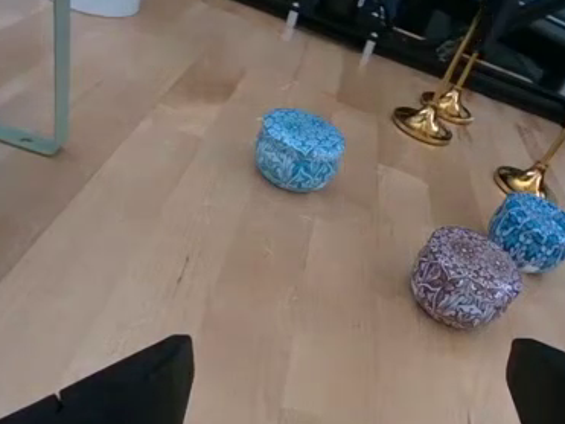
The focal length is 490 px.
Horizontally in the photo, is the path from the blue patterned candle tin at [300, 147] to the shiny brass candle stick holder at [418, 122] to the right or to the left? Right.
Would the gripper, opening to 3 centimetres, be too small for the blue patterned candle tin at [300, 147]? Yes.
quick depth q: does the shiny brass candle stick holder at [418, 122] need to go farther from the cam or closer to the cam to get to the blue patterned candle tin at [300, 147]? Closer.
